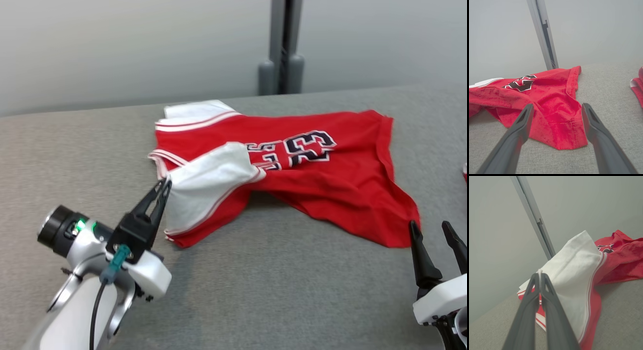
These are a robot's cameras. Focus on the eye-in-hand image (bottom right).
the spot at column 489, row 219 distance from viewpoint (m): 0.500
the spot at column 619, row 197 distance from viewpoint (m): 0.902
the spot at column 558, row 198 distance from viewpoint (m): 0.658
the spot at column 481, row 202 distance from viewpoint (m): 0.465
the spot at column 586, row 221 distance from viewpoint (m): 0.809
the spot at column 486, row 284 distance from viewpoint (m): 0.563
